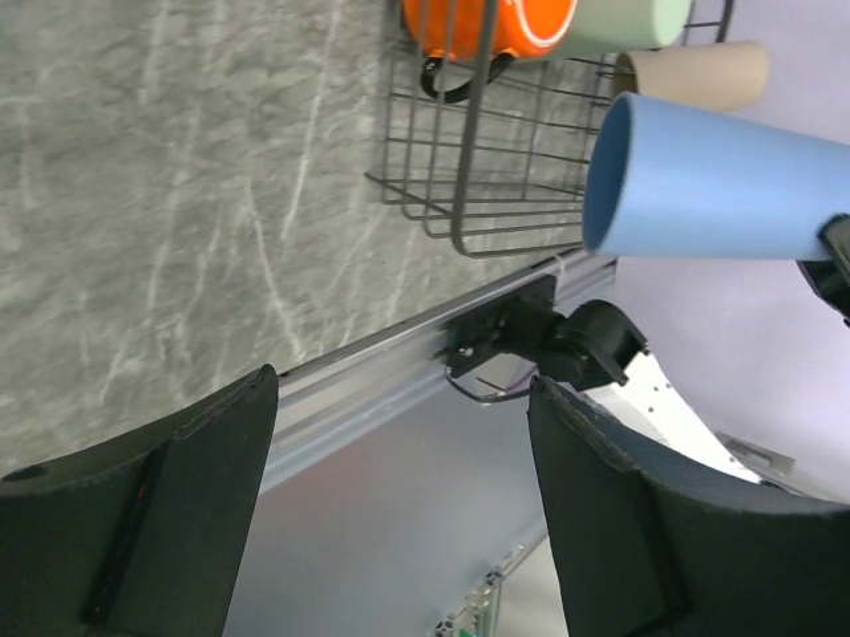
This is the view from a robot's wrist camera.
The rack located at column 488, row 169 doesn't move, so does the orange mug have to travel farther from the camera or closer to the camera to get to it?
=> Farther.
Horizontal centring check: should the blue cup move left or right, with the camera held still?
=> Left.
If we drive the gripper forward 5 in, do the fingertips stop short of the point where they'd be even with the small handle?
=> Yes.
